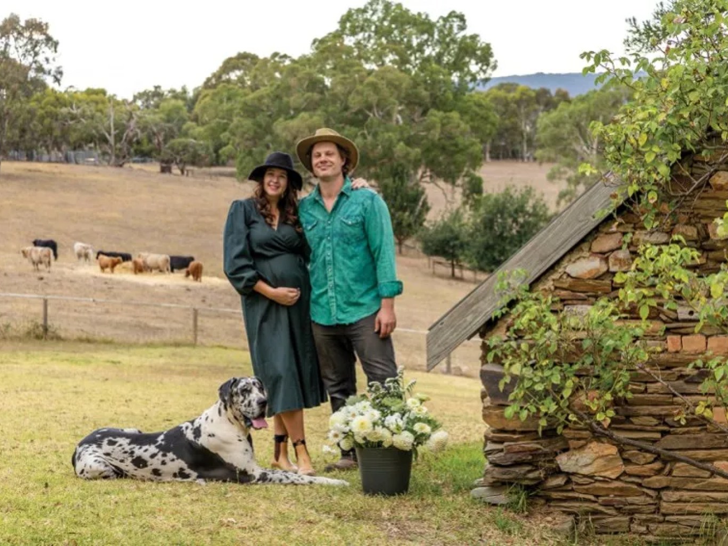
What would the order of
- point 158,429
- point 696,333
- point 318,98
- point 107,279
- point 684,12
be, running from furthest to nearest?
1. point 318,98
2. point 107,279
3. point 158,429
4. point 696,333
5. point 684,12

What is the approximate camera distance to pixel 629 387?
7.09 m

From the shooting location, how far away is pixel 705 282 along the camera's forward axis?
533 cm

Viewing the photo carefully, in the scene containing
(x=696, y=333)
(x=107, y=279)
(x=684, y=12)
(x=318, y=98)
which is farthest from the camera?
(x=318, y=98)

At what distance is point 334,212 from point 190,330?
2205 centimetres

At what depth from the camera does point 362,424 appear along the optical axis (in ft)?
23.4

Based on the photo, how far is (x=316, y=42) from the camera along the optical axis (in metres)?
63.4

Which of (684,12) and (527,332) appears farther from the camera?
(527,332)

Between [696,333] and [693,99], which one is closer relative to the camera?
[693,99]

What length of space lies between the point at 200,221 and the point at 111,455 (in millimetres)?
54768

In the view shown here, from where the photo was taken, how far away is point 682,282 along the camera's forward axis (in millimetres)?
6258

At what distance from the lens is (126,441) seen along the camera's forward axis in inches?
299

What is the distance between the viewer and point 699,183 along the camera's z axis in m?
7.02

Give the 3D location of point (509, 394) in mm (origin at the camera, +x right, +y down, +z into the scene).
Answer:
(992, 828, 7265)

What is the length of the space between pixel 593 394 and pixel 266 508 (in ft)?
7.53

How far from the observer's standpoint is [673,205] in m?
7.01

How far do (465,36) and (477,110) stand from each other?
5577 mm

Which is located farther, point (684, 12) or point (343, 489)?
point (343, 489)

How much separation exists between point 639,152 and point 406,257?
54.5m

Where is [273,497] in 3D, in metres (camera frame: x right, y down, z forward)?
(-0.61, 1.51, 7.13)

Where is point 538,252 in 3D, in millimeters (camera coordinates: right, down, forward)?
(1189, -137, 7264)

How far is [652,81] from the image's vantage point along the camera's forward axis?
19.8ft

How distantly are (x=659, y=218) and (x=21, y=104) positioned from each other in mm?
59946
